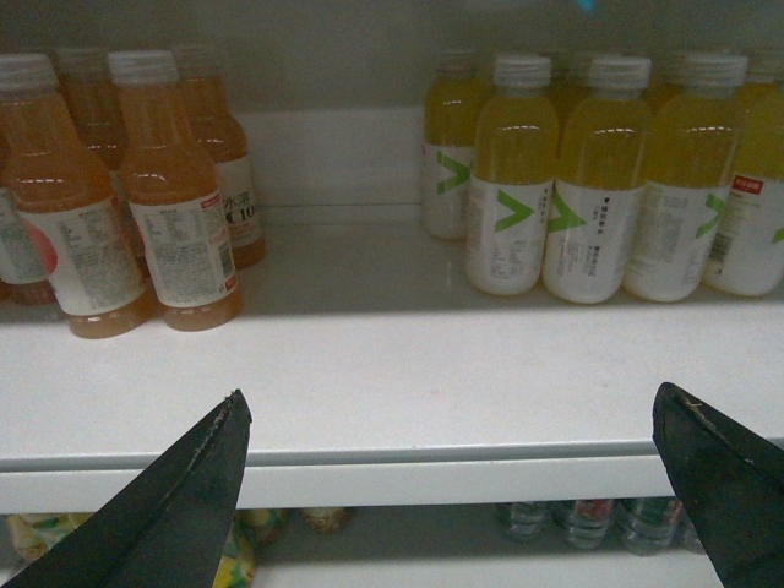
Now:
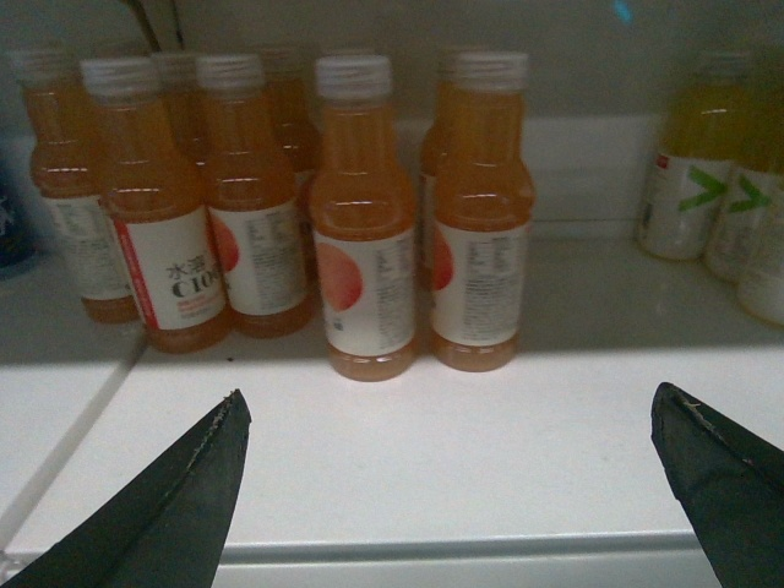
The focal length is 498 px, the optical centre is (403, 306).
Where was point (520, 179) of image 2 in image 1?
[187, 160]
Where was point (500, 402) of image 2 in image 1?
[190, 355]
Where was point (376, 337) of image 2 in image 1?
[84, 298]
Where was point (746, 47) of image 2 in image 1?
[495, 44]
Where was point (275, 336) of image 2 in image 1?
[40, 301]
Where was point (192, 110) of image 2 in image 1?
out of view
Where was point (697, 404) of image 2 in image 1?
on the gripper
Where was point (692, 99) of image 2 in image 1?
[433, 91]
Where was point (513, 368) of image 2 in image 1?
[223, 328]
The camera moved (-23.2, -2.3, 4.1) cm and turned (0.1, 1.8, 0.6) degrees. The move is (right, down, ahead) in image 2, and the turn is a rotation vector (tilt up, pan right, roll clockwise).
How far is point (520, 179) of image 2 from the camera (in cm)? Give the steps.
In image 1: (187, 160)
Lens distortion: small
Without the rotation = (187, 160) rotated by (-0.1, -1.8, -0.6) degrees = (167, 161)
Parallax in x = 167 - 520 = -353 px
Pixels from centre = 167 - 403 = -236 px
Depth = (focal length * move right - pixels from centre * move ahead) / parallax = (498 * (-23.2) - (-236) * 4.1) / (-353) = (-11553.6 - (-967.6)) / (-353) = -10586 / (-353) = 30.0 cm
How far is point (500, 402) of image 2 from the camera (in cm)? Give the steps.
In image 1: (190, 355)
Lens distortion: small
Without the rotation = (190, 355) rotated by (-0.1, -1.8, -0.6) degrees = (172, 359)
Parallax in x = 172 - 500 = -328 px
Pixels from centre = 172 - 403 = -231 px
Depth = (focal length * move right - pixels from centre * move ahead) / parallax = (498 * (-23.2) - (-231) * 4.1) / (-328) = (-11553.6 - (-947.1)) / (-328) = -10606.5 / (-328) = 32.3 cm
